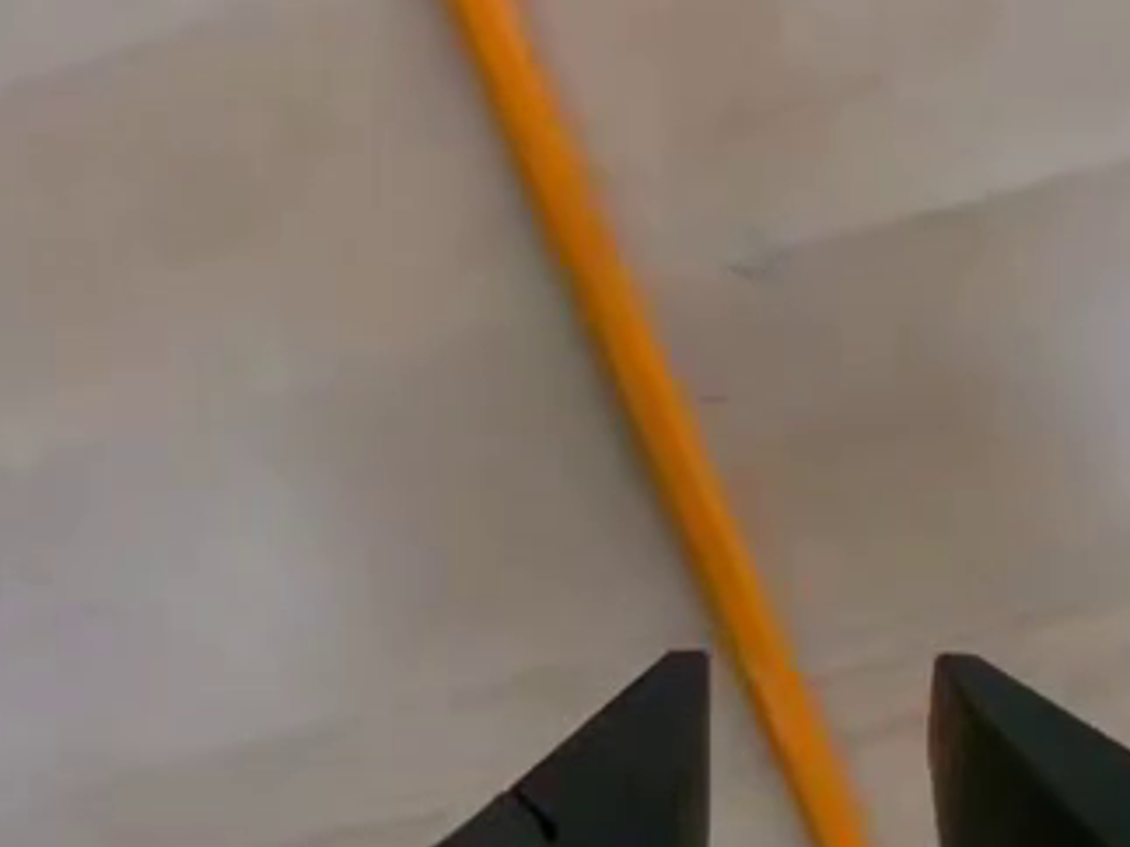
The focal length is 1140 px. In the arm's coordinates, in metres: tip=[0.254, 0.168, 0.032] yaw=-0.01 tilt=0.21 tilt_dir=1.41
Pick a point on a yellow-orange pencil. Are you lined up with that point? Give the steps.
Yellow-orange pencil: at (624, 365)
Spot straight below the gripper: (800, 603)
Error right in the picture ≈ -0.023 m
Error up in the picture ≈ 0.033 m
Picture right, in the arm's axes = (cos(yaw), sin(yaw)) = (cos(-0.01), sin(-0.01)) = (1.000, -0.010)
Picture up, in the arm's axes = (-sin(yaw), cos(yaw)) = (0.010, 1.000)
Move = error right × picture right + error up × picture up = -0.023 × (1.000, -0.010) + 0.033 × (0.010, 1.000) = (-0.023, 0.033) m
New position = tip + move = (0.254, 0.168) + (-0.023, 0.033) = (0.231, 0.201) m
Length of the move = √((-0.023)² + 0.033²) = 0.040 m
Lined up (within 0.02 m)? 0.040 ≥ 0.02, so no
